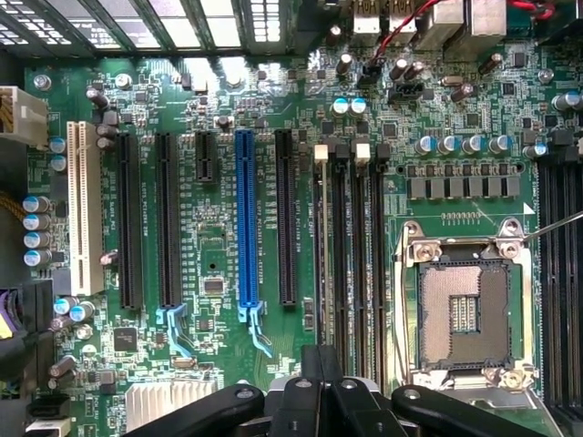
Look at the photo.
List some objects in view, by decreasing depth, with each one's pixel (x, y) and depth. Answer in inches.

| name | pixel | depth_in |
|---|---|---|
| cylindrical capacitor | [501, 144] | 7.4 |
| cylindrical capacitor | [473, 145] | 7.4 |
| cylindrical capacitor | [342, 66] | 7.3 |
| cylindrical capacitor | [340, 106] | 7.3 |
| cylindrical capacitor | [464, 91] | 7.3 |
| cylindrical capacitor | [67, 362] | 7.3 |
| black expansion slot | [285, 167] | 7.3 |
| black expansion slot | [167, 177] | 7.2 |
| cylindrical capacitor | [495, 60] | 7.2 |
| cylindrical capacitor | [400, 66] | 7.2 |
| cylindrical capacitor | [416, 67] | 7.2 |
| black expansion slot | [128, 188] | 7.2 |
| cylindrical capacitor | [84, 310] | 7.2 |
| cylindrical capacitor | [97, 98] | 7.1 |
| cylindrical capacitor | [62, 306] | 7.1 |
| cylindrical capacitor | [36, 239] | 7.1 |
| cylindrical capacitor | [33, 258] | 7.1 |
| cylindrical capacitor | [31, 221] | 7.1 |
| white expansion slot | [84, 170] | 6.9 |
| white plastic connector | [24, 117] | 6.6 |

